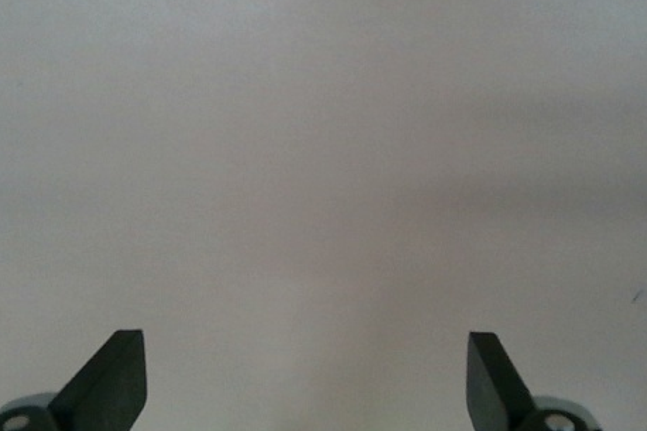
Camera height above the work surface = 601 mm
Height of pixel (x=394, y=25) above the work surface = 0 mm
